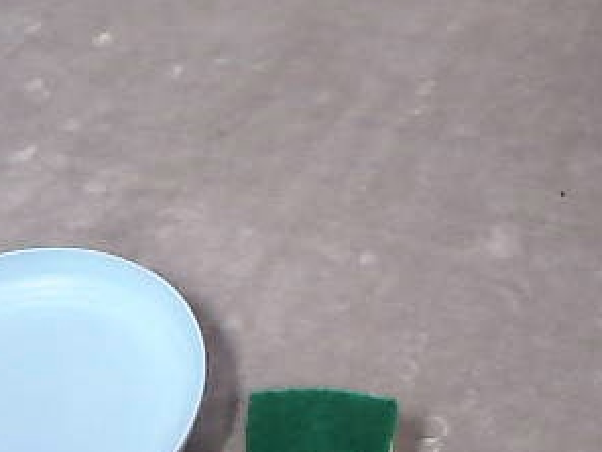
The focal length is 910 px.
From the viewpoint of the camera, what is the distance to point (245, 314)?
489mm

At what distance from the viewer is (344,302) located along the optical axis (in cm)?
48.8

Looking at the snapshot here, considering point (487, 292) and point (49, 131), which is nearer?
point (487, 292)

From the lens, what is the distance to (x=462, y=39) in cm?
66.7

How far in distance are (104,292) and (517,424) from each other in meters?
0.23

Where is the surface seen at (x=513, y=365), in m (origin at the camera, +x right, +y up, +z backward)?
(0.104, -0.068, -0.443)

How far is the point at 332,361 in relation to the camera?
458mm

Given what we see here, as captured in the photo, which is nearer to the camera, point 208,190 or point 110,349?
point 110,349

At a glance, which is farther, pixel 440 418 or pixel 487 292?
pixel 487 292

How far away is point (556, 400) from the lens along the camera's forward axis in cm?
42.4

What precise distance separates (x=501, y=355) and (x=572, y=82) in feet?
0.79

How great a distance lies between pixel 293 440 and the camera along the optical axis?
38.3cm

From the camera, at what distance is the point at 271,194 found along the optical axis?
56.2 cm

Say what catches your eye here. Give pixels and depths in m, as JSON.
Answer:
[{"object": "sponge", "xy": [318, 438], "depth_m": 0.382}]

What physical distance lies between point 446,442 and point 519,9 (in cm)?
39.0

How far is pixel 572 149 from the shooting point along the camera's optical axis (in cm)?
56.1

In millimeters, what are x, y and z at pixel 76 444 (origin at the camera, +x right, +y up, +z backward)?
(-106, -104, -431)

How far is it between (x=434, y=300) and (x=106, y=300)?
17.4 centimetres
